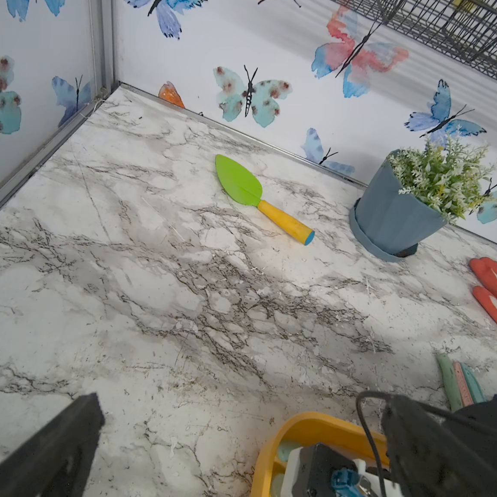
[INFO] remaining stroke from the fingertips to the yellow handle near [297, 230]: 34.4 centimeters
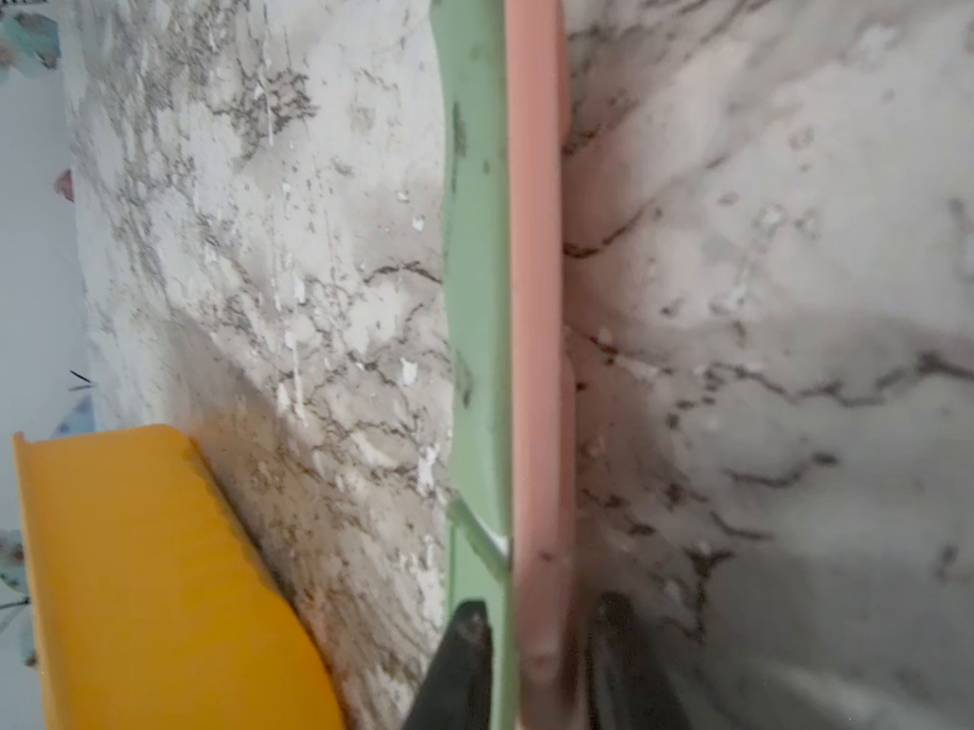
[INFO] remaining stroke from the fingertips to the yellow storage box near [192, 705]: 3.6 centimeters
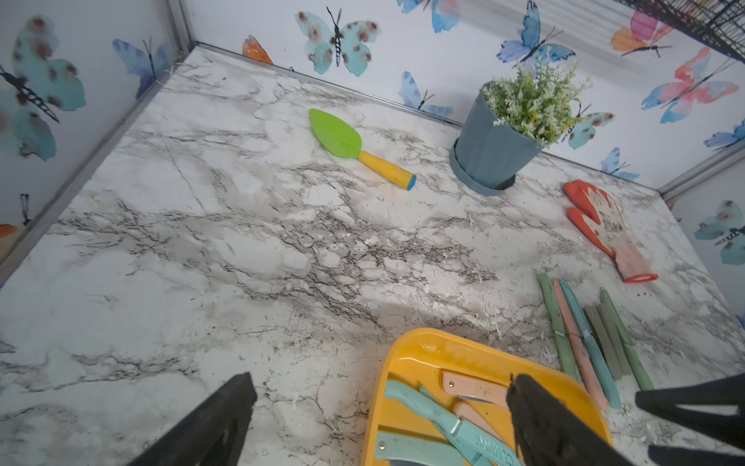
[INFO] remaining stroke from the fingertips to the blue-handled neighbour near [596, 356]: 19.4 centimeters
